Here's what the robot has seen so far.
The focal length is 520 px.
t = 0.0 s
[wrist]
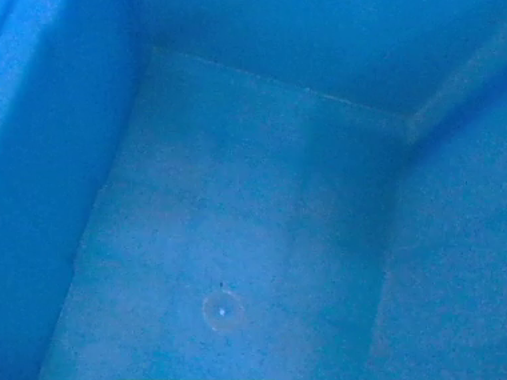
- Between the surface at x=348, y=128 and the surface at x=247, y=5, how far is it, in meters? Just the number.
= 0.074
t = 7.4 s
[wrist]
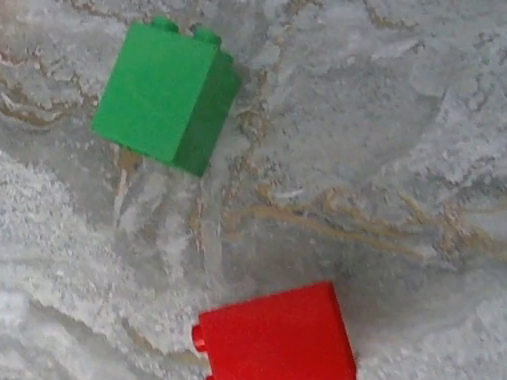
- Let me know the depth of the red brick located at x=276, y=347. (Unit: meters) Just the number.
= 0.145
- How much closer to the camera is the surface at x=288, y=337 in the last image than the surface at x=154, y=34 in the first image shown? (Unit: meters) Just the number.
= 0.086
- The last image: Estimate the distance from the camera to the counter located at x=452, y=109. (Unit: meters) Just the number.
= 0.177
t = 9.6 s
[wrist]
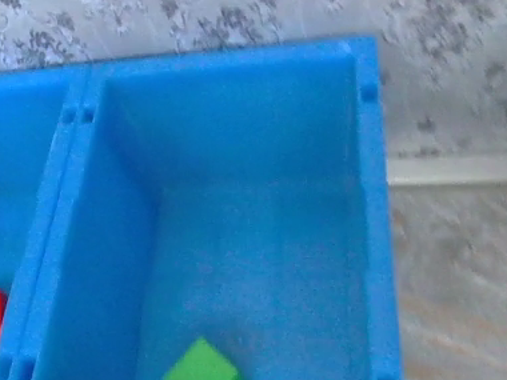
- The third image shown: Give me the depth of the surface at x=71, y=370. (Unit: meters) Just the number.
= 0.224
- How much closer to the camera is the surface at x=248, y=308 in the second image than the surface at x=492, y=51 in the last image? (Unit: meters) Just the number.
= 0.157
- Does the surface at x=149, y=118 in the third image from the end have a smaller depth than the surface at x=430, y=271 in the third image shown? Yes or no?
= Yes
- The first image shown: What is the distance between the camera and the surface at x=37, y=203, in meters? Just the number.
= 0.139
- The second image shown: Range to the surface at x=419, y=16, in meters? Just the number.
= 0.183
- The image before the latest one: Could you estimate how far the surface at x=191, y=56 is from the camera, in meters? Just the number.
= 0.163
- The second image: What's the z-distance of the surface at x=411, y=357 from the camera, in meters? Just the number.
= 0.168
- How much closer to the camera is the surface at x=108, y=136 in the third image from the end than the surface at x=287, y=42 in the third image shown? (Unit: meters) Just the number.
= 0.100
